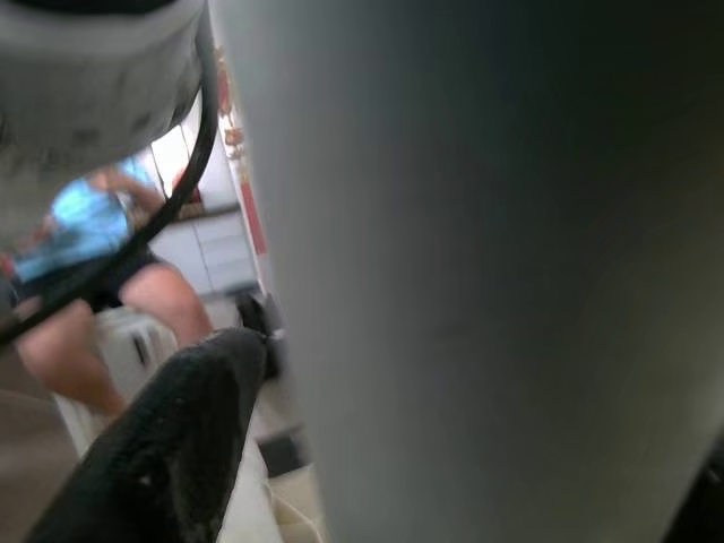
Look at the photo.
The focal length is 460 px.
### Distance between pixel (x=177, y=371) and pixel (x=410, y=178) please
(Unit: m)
approx. 0.048 meters

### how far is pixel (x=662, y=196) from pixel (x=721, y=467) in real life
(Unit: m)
approx. 0.040 meters

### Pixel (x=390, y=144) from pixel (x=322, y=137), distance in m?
approx. 0.008 meters

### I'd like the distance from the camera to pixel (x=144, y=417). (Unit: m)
approx. 0.065 meters

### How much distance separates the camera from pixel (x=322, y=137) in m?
approx. 0.056 meters

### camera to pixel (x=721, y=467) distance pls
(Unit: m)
approx. 0.064 meters

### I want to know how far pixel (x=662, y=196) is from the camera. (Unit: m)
approx. 0.055 meters

